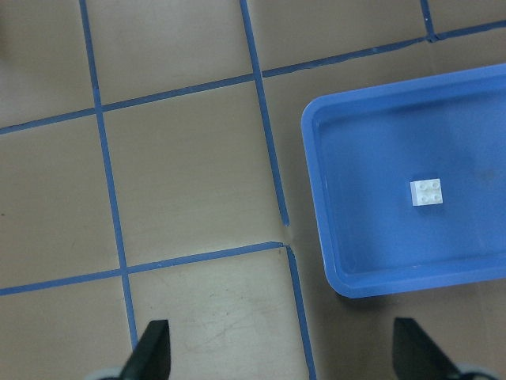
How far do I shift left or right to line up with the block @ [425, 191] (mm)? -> right 211
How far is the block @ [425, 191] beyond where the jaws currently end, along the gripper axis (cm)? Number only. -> 32.1
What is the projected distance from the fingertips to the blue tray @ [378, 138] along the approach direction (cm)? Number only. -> 35.6
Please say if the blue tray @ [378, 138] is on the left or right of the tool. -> right
